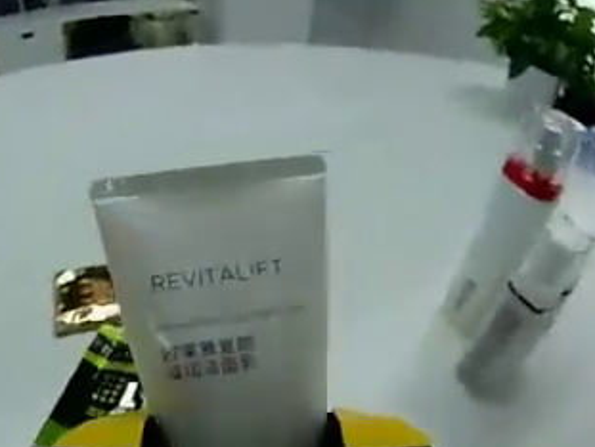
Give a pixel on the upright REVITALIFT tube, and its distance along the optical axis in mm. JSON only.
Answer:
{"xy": [217, 365], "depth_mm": 88}

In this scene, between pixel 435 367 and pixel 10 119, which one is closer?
pixel 435 367

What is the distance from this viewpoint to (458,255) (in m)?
0.360

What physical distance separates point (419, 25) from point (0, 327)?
9.756ft

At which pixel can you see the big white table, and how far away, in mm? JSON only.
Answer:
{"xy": [209, 151], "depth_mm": 463}

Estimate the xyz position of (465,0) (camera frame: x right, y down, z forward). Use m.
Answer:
(1.154, -1.437, 2.200)

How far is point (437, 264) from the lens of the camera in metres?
0.344

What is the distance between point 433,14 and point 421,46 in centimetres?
26.5

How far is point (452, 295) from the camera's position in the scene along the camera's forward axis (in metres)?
0.287

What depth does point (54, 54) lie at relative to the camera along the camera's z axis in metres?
1.735

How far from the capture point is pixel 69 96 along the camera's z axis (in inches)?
23.62

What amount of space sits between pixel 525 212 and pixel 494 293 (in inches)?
2.41

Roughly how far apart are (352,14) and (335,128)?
290.2 cm

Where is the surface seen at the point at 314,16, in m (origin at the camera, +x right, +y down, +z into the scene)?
(0.214, -1.849, 3.300)

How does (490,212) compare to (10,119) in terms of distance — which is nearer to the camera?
(490,212)

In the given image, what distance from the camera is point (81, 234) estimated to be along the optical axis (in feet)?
1.027

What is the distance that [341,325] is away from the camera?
10.75 inches

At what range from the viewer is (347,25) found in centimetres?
306.5

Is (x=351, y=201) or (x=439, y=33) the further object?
(x=439, y=33)
